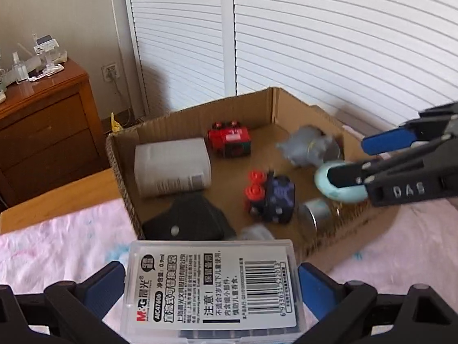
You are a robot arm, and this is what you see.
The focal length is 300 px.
What's the actual width across the white plastic container located at (x=175, y=166)?
=> Approximately 3.3 inches
Estimate depth: the cardboard box located at (x=272, y=113).
=> Approximately 17.6 inches
Nearer to camera: the white plastic container located at (x=175, y=166), or the red toy located at (x=229, y=138)?
=> The white plastic container
